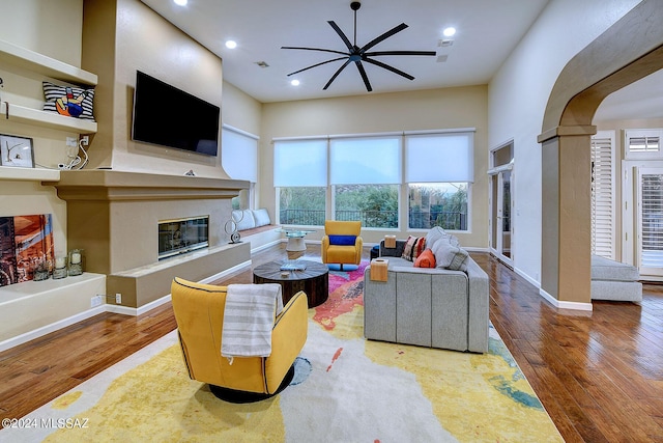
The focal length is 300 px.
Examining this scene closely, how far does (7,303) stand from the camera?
2.71 m

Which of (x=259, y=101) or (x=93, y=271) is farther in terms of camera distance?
(x=259, y=101)

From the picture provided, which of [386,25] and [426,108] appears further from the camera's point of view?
[426,108]

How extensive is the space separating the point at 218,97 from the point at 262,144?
2.98 meters

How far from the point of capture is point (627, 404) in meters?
2.02

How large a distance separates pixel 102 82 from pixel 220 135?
6.98 ft

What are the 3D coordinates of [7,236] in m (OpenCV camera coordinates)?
(-3.41, 0.15, 3.11)

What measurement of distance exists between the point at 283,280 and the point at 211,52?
4.61 meters

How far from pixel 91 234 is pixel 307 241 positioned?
5.34 meters

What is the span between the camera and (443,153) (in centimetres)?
734

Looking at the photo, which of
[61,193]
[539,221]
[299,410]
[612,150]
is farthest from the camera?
[612,150]

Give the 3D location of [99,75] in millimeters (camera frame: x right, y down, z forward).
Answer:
(-2896, -1827, 3695)

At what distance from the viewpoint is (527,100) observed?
15.6 feet

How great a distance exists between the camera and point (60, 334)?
301 cm

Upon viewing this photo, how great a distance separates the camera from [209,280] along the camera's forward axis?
15.6 ft

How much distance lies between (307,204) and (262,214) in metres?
1.29

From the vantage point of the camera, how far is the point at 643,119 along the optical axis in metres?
4.99

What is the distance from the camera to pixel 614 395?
2.10 meters

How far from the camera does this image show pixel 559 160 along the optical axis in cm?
365

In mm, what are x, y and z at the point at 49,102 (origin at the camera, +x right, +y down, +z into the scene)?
(-3187, -1345, 3336)

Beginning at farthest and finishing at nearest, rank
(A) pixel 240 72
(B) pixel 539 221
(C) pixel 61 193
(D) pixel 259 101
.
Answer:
(D) pixel 259 101, (A) pixel 240 72, (B) pixel 539 221, (C) pixel 61 193

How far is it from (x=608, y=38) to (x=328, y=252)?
14.1ft

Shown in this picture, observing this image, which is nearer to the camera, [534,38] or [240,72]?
[534,38]
